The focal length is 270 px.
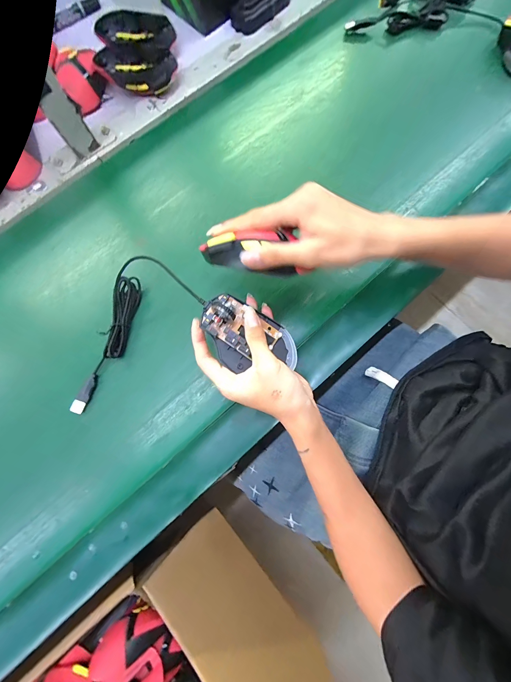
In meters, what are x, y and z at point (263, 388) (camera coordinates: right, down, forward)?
(0.007, 0.045, 0.263)

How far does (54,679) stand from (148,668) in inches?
4.88

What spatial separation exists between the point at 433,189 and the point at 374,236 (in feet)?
0.760

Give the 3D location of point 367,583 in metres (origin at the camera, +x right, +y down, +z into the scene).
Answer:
(0.110, 0.239, 0.269)

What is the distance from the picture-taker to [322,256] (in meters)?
0.247

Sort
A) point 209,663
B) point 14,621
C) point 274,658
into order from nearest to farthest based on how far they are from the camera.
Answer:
point 14,621
point 209,663
point 274,658

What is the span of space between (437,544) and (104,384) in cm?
39.8

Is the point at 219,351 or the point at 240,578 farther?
the point at 240,578

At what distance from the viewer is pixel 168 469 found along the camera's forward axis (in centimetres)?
30.6

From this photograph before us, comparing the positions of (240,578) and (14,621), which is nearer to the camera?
(14,621)

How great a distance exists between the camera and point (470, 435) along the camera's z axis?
0.263 m

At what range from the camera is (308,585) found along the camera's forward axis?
2.889 ft

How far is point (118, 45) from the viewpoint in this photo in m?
0.411

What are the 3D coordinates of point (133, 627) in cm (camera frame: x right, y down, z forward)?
(-17.6, 41.2, 39.4)

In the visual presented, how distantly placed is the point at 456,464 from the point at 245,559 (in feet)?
1.469

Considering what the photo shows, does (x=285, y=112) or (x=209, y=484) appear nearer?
(x=209, y=484)

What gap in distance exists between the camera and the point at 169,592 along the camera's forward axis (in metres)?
0.419

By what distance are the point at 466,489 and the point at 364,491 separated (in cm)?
9.3

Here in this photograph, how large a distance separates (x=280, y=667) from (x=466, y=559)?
415mm

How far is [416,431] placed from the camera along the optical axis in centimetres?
29.7

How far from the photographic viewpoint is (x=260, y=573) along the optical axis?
51.8 cm

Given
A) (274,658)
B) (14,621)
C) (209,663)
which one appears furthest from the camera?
(274,658)

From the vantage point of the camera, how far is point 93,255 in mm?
368
